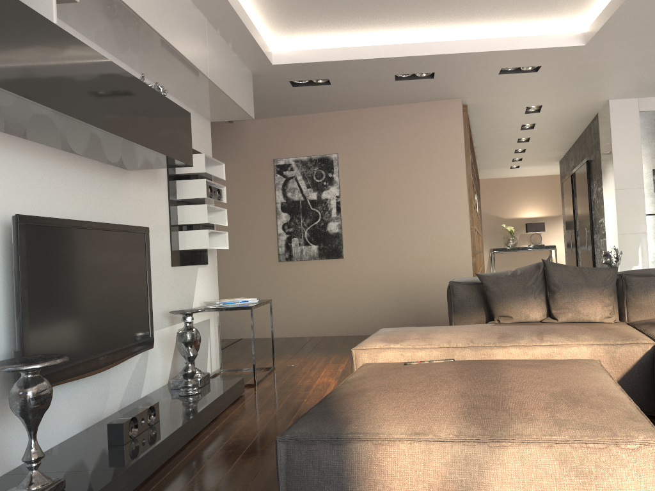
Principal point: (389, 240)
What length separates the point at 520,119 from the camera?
7165 mm

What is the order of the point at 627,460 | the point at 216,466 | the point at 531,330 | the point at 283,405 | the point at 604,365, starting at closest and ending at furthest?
the point at 627,460 < the point at 216,466 < the point at 604,365 < the point at 531,330 < the point at 283,405

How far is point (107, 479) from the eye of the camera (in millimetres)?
2069

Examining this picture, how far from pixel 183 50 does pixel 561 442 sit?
2946 millimetres

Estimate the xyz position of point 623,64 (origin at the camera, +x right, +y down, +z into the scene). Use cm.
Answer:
(216, -161, 518)

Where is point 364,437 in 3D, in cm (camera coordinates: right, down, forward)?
(-7, 55, 155)

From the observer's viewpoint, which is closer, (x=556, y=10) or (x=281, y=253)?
(x=556, y=10)

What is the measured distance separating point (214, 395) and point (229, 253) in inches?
134

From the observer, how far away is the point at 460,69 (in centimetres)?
505

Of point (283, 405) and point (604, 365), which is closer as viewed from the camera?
point (604, 365)

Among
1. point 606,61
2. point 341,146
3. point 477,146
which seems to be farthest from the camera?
point 477,146

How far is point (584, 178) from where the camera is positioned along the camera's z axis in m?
8.08

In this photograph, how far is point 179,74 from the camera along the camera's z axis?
3.59 m

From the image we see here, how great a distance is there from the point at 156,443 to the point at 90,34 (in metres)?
2.07

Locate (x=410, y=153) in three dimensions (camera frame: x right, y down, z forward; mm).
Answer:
(236, -944, 6118)

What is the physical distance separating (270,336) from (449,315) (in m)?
3.21

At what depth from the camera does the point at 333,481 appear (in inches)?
60.8

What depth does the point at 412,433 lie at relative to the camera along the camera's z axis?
154cm

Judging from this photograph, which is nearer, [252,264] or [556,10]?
[556,10]

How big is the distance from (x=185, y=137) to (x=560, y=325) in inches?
93.9

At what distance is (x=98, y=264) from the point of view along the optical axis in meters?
2.69

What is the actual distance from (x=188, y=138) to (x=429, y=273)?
3.36 metres

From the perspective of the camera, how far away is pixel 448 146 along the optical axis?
605 centimetres
